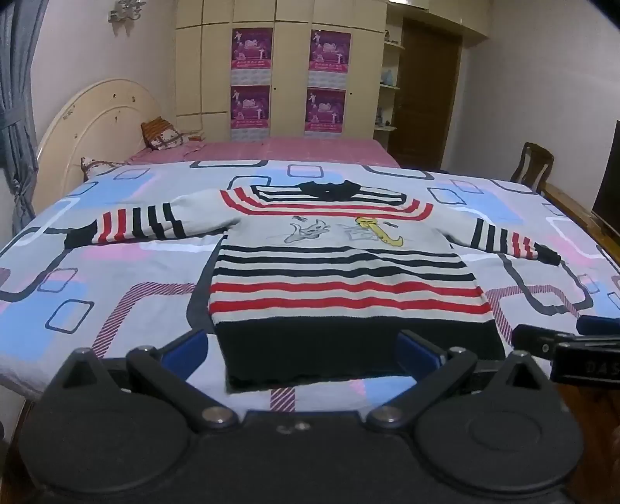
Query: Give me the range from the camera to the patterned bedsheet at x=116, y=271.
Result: About 16.6 inches.
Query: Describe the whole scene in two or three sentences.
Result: A bedroom is seen from behind a black two-jawed gripper with blue pads, facing a bed with a patterned cover. A long-sleeved top with black, red and pale stripes lies on the bed. Behind it are cream cabinets with four pink posters, a brown door, and a grey-blue curtain off to the left.
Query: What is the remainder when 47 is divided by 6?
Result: 5
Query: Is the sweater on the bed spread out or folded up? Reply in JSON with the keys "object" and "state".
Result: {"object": "sweater", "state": "spread out"}
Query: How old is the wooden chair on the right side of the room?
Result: Can't tell from the photo.
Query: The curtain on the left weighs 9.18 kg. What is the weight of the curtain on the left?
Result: 9.18 kg
